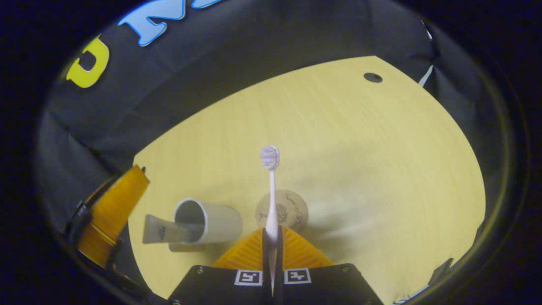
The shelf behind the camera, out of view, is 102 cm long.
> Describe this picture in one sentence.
A fisheye view shows a gripper with orange fingers holding a white toothbrush over a pale wooden table, with a round coaster and a tipped-over cup with a grey tube at its mouth nearby.
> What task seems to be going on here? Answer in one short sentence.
The gripper seems to be picking up or placing a toothbrush.
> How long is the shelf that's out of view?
102 cm
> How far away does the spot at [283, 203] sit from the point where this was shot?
I'd say 269 mm.
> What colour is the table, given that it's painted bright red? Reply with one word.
Tan
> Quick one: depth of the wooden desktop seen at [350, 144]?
Estimated at 281 mm.
